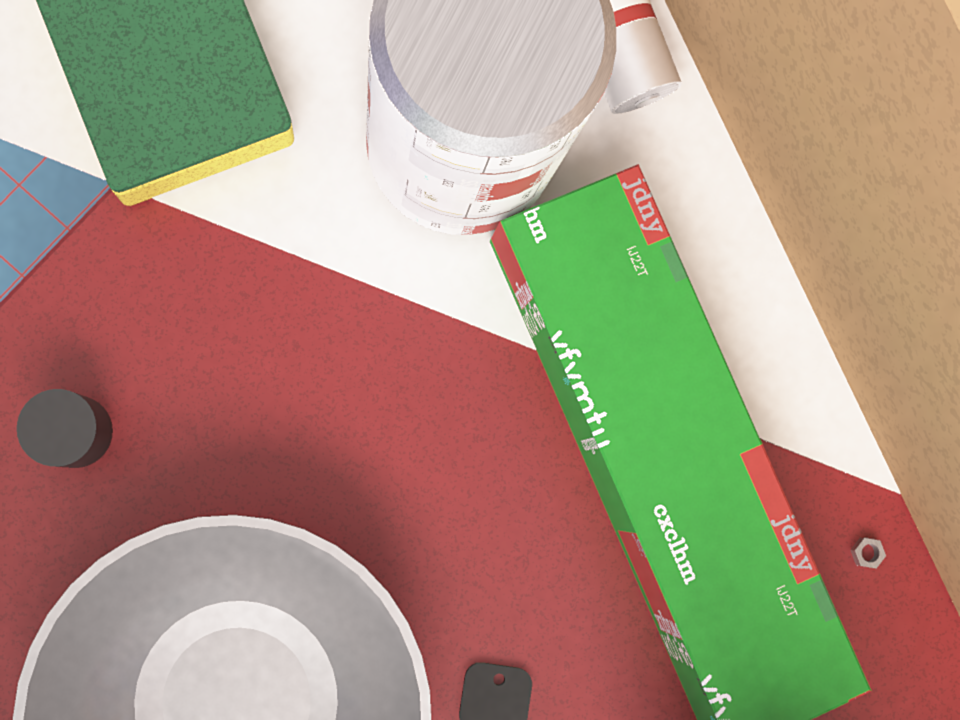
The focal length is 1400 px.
- depth reading for the cylinder at x=64, y=429: 44 centimetres
- the cylinder at x=64, y=429 / the battery at x=639, y=59 distance: 22 centimetres
- the battery at x=639, y=59 distance to camera: 47 centimetres
- pixel x=736, y=506 range from camera: 44 centimetres
